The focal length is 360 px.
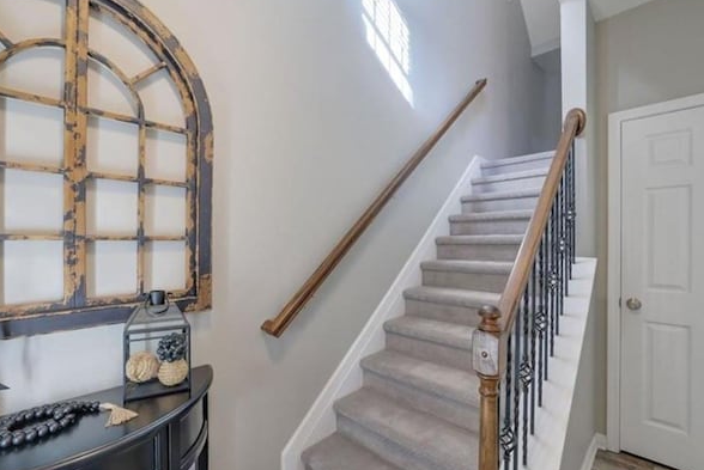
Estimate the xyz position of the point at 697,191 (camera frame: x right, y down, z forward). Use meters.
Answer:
(2.02, -0.25, 2.19)

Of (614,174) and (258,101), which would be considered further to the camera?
(614,174)

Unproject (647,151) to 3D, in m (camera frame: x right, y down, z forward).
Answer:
(1.85, -0.53, 2.35)

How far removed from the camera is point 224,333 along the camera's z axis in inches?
59.4

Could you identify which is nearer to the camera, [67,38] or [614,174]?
[67,38]

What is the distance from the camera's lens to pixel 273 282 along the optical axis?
169 cm

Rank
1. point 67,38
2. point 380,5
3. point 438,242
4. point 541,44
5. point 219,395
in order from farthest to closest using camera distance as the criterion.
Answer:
point 541,44
point 438,242
point 380,5
point 219,395
point 67,38

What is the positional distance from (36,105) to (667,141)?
10.3 feet

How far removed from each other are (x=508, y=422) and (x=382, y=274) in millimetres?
1195

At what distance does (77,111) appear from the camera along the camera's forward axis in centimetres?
113

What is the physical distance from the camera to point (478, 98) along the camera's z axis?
3388 millimetres

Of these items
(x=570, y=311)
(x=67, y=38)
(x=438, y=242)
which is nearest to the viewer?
(x=67, y=38)

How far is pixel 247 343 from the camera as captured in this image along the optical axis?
1582mm

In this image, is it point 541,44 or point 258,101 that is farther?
point 541,44

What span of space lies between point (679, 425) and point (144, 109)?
328 centimetres

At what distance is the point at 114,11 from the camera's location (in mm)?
1207

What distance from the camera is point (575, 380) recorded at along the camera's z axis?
175cm

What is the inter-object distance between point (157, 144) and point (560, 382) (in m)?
2.02

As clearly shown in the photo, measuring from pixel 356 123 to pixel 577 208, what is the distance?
1486 millimetres

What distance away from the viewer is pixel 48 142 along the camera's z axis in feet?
3.58

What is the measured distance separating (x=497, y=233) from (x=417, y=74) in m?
1.31

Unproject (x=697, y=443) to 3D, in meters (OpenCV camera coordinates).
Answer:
(2.01, 1.21, 2.15)

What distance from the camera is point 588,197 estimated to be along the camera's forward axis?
7.72 ft
